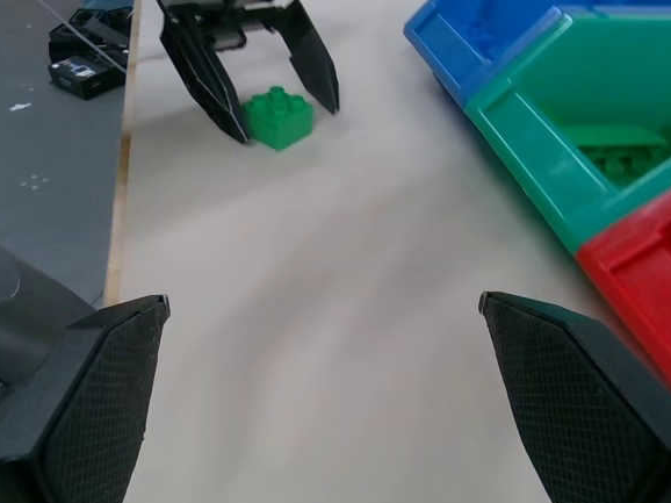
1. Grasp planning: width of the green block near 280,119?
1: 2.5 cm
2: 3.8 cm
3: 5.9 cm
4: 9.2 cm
2
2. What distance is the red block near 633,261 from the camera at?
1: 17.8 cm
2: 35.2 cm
1
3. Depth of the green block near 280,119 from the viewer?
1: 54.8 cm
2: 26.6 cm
2
